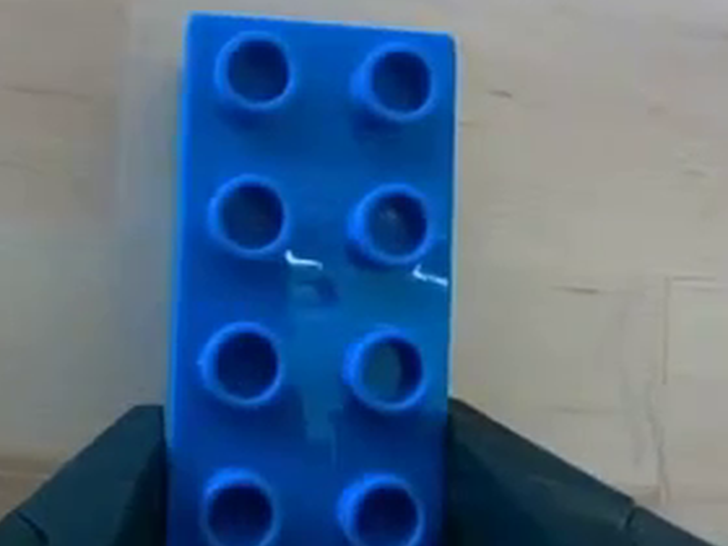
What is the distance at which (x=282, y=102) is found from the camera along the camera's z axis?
99mm

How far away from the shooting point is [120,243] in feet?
0.374

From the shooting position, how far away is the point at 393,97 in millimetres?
104

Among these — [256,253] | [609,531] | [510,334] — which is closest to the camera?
[609,531]

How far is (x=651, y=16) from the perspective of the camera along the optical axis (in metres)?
0.141

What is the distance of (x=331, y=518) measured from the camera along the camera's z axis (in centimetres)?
9.7

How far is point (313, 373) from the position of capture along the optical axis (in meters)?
0.099

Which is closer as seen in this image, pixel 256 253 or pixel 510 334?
pixel 256 253

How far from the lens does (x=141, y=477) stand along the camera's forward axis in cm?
8.2

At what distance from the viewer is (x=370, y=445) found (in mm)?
99

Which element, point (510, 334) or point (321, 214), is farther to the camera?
point (510, 334)

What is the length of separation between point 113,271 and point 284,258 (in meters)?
0.028

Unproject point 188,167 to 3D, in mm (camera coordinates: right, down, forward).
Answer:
(-21, -12, 98)

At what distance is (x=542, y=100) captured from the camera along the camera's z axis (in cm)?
13.4

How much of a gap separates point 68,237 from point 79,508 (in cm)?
4.9

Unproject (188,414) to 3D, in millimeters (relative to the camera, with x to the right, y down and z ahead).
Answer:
(-20, 16, 95)

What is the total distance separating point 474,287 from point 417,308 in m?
0.028

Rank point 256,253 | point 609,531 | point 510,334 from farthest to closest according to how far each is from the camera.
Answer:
1. point 510,334
2. point 256,253
3. point 609,531

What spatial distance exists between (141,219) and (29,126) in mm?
20

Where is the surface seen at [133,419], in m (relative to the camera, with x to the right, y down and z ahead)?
(-0.027, 0.017, 0.096)

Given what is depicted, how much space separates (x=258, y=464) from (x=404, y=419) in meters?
0.018

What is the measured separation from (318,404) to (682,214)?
71 millimetres

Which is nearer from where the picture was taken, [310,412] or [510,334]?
[310,412]
